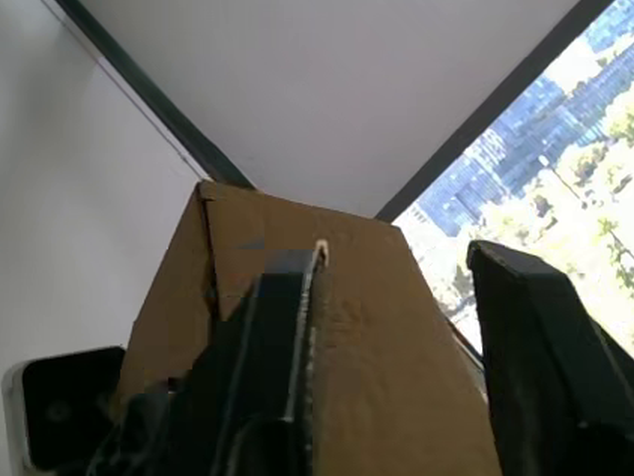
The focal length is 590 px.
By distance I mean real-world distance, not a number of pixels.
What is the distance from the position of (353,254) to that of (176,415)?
0.313ft

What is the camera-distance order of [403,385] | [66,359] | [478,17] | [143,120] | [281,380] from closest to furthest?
[281,380]
[403,385]
[66,359]
[478,17]
[143,120]

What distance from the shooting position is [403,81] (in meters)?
0.80

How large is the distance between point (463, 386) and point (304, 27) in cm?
77.7

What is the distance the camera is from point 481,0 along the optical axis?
28.01 inches

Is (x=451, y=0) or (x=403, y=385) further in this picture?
(x=451, y=0)

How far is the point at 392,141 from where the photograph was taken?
82.8 centimetres

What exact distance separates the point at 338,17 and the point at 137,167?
0.43 m

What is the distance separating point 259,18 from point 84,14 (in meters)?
0.35

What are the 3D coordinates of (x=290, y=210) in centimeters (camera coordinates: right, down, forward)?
(-0.7, -0.7, 16.1)

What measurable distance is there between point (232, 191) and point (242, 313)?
0.08 metres

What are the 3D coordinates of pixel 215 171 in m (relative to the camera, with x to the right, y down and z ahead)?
(-0.158, -0.104, 0.942)

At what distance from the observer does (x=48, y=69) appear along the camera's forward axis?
104.8 cm

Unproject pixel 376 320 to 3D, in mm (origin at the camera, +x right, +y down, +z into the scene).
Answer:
(15, 20, 146)

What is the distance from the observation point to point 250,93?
91.0 cm

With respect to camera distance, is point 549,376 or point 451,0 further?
point 451,0

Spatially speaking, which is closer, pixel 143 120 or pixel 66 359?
pixel 66 359

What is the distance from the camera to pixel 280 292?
8.3 cm

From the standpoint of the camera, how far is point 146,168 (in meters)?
1.00

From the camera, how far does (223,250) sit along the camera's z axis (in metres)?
0.14

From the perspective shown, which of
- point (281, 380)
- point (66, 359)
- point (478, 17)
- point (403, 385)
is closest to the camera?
point (281, 380)

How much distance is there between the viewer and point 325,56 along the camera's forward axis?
2.744 ft

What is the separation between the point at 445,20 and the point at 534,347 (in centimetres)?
74.1
